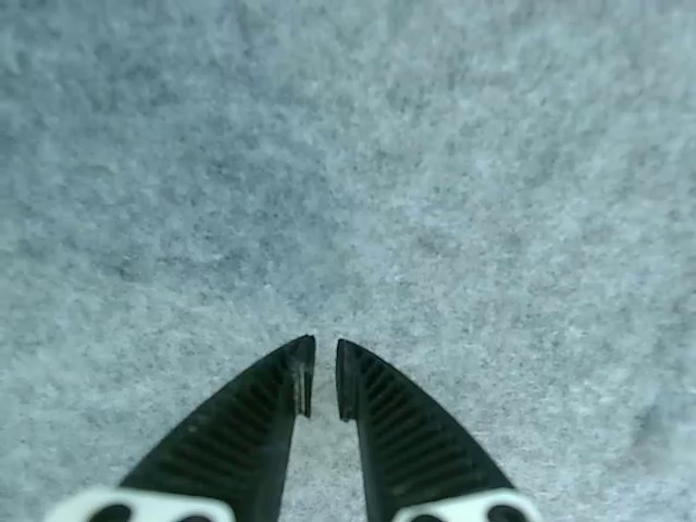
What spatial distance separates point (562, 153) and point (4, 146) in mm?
133

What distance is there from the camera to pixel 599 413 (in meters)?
0.146

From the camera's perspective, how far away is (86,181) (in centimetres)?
12.1

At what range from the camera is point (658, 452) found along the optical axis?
0.494 ft

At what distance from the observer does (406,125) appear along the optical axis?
11.4cm

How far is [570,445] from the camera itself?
151 millimetres

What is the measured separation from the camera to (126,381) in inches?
5.73

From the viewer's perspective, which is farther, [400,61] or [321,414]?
[321,414]

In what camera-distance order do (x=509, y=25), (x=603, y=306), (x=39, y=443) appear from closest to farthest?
(x=509, y=25)
(x=603, y=306)
(x=39, y=443)

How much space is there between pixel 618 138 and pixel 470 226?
39 mm

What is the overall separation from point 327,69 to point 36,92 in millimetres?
67

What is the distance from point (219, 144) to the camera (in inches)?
4.58

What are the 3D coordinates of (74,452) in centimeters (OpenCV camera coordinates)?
(-9.2, 6.2, 15.8)

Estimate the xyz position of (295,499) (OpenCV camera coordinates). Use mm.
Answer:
(-22, 79, 163)

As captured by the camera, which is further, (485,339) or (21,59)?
(485,339)

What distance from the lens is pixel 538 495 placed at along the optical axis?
16.0 cm

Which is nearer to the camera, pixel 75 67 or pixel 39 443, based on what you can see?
pixel 75 67

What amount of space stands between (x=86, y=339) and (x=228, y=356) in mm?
40

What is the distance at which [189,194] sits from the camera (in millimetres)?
121

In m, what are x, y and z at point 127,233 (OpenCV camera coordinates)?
(-0.060, -0.007, 0.126)

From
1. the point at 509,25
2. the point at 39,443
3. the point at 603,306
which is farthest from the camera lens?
the point at 39,443

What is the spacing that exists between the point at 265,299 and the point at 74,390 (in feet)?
0.223
